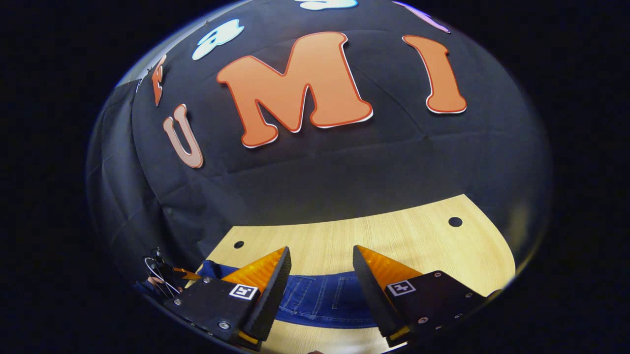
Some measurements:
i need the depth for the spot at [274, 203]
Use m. The depth is 0.561 meters.
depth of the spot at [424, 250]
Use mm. 333 millimeters.
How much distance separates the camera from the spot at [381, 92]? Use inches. The spot at [381, 92] sits about 11.3 inches away.
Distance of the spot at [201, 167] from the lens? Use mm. It's roughly 506 millimeters from the lens.
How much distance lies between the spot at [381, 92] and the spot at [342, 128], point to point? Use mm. 146 millimeters or so.
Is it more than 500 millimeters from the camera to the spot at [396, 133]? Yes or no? no
